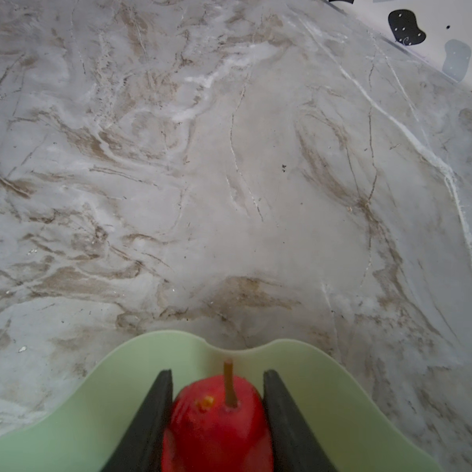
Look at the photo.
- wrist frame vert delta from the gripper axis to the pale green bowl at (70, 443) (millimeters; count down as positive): +30
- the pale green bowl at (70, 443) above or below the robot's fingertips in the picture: below
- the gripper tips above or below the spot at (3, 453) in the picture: above
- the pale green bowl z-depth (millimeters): 106
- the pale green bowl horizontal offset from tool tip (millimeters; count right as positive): -58
